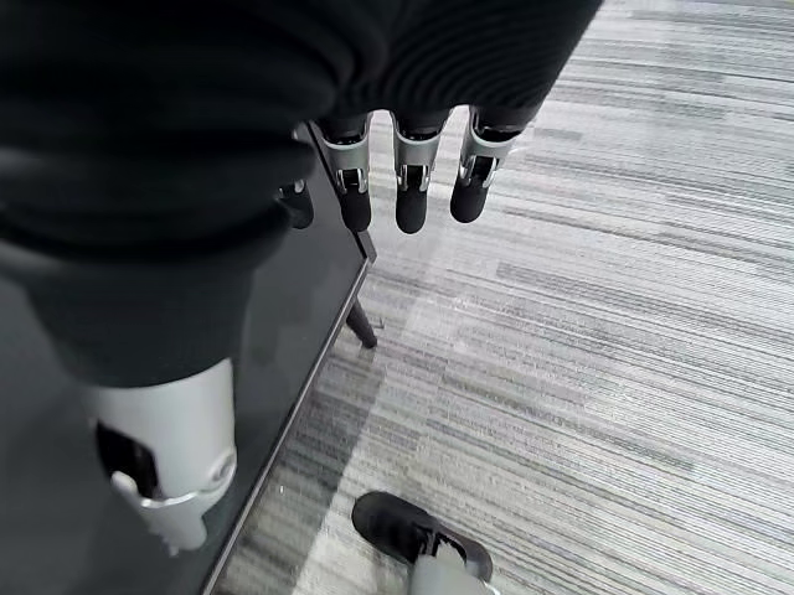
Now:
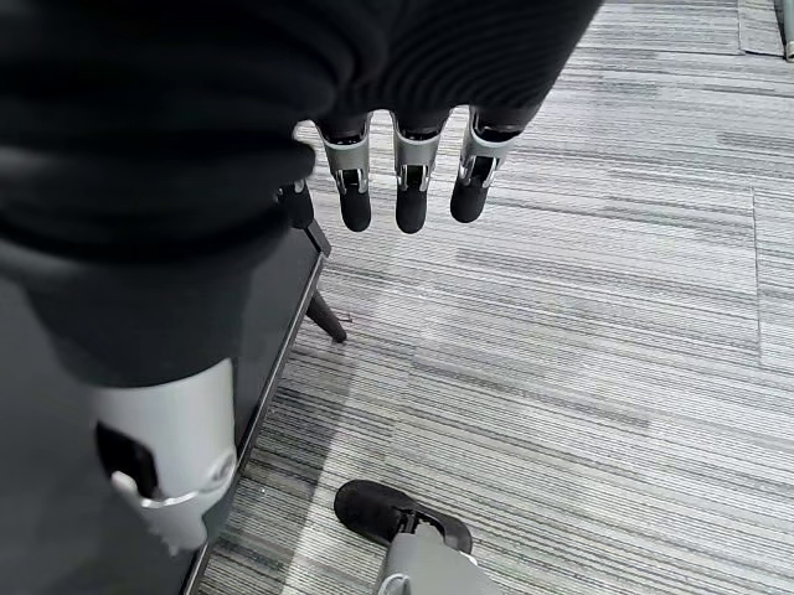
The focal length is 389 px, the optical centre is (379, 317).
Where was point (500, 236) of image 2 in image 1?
[545, 253]
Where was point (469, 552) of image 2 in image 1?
[489, 580]
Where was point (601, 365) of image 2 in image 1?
[645, 399]
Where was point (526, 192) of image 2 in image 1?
[576, 211]
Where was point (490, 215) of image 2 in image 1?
[536, 231]
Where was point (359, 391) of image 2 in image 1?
[385, 399]
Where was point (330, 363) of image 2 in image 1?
[358, 369]
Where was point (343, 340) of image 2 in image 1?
[373, 346]
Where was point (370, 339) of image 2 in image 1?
[401, 347]
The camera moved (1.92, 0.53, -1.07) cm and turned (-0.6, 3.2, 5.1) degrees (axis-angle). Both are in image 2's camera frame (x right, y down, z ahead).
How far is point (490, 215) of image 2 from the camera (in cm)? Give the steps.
Same point in image 1: (536, 231)
Lens distortion: small
With the camera's turn undone = (536, 231) rotated by (0.6, -3.2, -5.1) degrees = (503, 216)
Disparity in x = 503 - 490 = 13 px
Pixels from centre = 503 - 379 = 124 px
Depth = (focal length × move right - pixels from centre × move ahead) / disparity = (389 × 1.92 - 124 × (-1.07)) / 13 = (746.88 - (-132.68)) / 13 = 879.56 / 13 = 67.7 cm
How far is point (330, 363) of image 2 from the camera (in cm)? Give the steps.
Same point in image 1: (358, 369)
Lens distortion: small
With the camera's turn undone = (358, 369) rotated by (0.6, -3.2, -5.1) degrees = (341, 368)
Disparity in x = 341 - 330 = 11 px
Pixels from centre = 341 - 379 = -38 px
Depth = (focal length × move right - pixels from centre × move ahead) / disparity = (389 × 1.92 - (-38) × (-1.07)) / 11 = (746.88 - 40.66) / 11 = 706.22 / 11 = 64.2 cm
